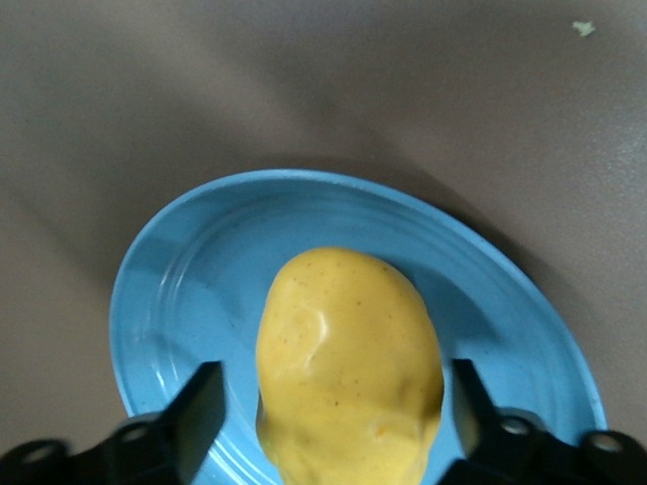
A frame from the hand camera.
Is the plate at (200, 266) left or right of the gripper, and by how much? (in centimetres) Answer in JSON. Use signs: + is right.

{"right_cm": -5.7}

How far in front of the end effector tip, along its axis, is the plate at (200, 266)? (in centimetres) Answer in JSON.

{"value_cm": 2.2}

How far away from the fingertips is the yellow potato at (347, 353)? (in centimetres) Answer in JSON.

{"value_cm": 4.6}

